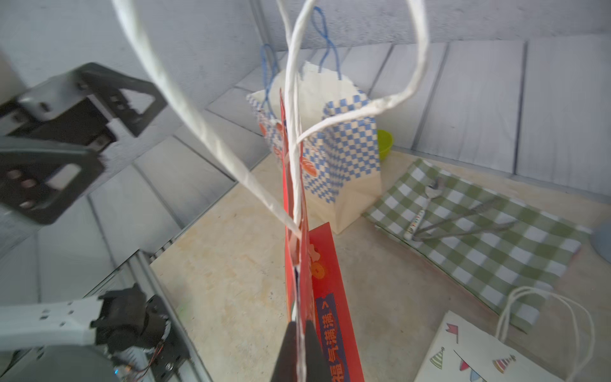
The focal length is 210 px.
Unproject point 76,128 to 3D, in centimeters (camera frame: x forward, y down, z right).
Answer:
(18.8, -6.1, -19.8)

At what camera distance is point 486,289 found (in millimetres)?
358

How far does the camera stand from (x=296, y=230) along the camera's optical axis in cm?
10.9

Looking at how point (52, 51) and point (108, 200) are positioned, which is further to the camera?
point (108, 200)

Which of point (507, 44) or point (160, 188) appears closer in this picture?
point (507, 44)

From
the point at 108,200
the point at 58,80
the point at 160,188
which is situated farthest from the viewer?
the point at 160,188

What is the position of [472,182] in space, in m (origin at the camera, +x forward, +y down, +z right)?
(0.480, -0.044, 0.384)

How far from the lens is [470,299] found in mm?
363

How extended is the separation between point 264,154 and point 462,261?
68.6 cm

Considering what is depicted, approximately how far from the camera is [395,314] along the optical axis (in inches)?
15.01

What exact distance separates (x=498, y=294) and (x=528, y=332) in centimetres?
5.3

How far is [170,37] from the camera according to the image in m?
0.541

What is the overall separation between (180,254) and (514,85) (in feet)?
2.772

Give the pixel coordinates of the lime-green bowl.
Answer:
[385,143]

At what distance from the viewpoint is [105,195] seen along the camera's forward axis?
54.4 centimetres

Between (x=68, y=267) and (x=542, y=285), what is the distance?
3.264ft

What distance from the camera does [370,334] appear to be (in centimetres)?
37.4

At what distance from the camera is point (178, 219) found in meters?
0.699
